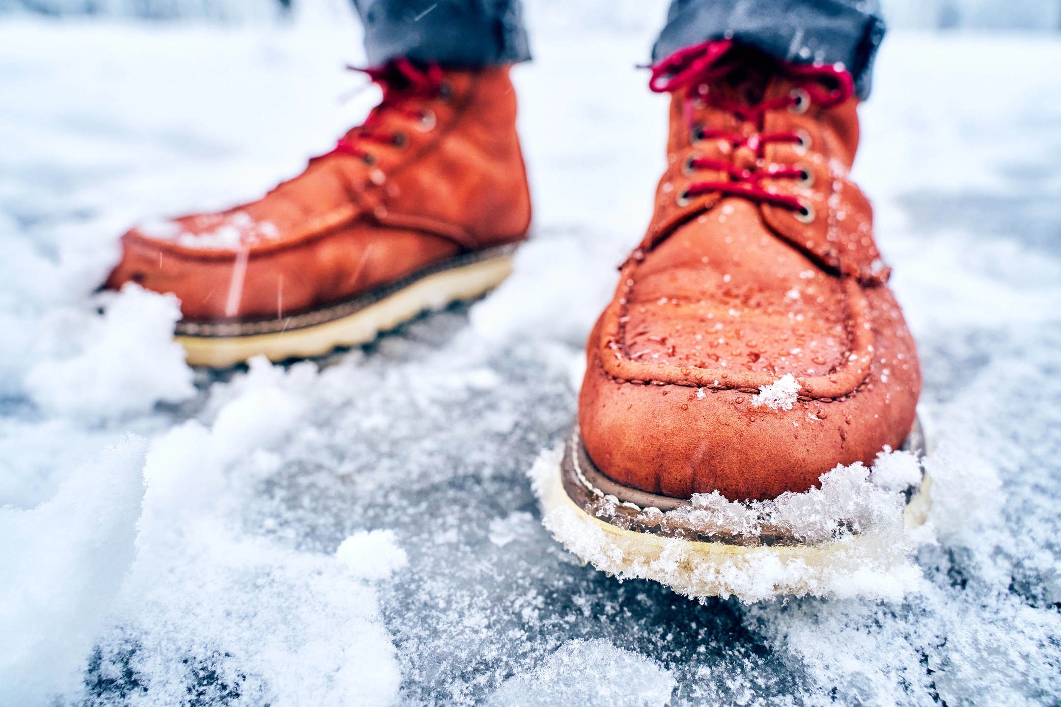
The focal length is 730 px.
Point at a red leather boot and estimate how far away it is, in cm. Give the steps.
Location: (735, 334)
Edge pixels: (680, 588), (799, 67)
Span in pixels = sqrt((799 - 680)^2 + (588 - 67)^2) = 534 px
Actual span ≈ 19.0 cm
Distance from the camera = focal length * actual span / span in pixels = 730 * 19.0 / 534 = 26.0 cm
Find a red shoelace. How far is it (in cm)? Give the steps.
Location: (699, 90)
Edge pixels: (655, 65), (810, 175)
Span in pixels = sqrt((810 - 655)^2 + (175 - 65)^2) = 190 px
Actual span ≈ 8.4 cm
Distance from the camera = focal length * actual span / span in pixels = 730 * 8.4 / 190 = 32.3 cm
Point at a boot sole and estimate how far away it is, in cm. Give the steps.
Location: (716, 551)
Edge pixels: (544, 516), (913, 570)
Span in pixels = sqrt((913 - 544)^2 + (570 - 516)^2) = 373 px
Actual span ≈ 11.4 cm
Distance from the camera = focal length * actual span / span in pixels = 730 * 11.4 / 373 = 22.3 cm
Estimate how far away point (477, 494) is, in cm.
28.6
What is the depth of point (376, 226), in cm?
40.5
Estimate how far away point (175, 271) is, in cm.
36.1
